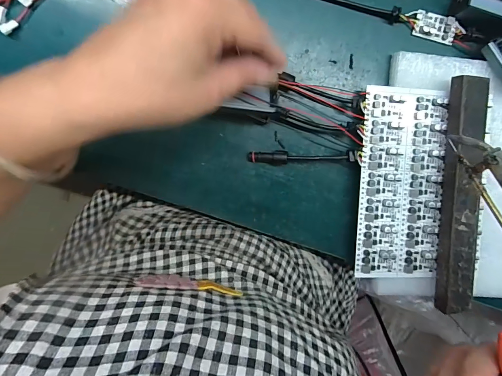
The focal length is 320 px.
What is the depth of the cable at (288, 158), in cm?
28.6
